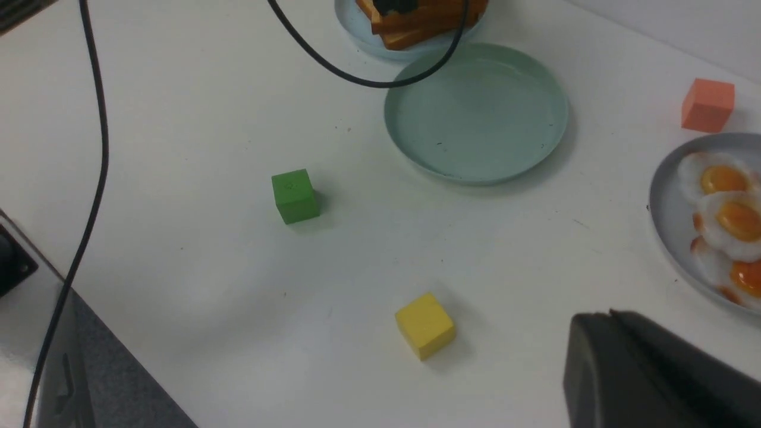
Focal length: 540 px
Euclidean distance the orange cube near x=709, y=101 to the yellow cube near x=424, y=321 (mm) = 348
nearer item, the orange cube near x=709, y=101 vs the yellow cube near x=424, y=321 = yellow cube
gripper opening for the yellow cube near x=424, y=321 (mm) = 38
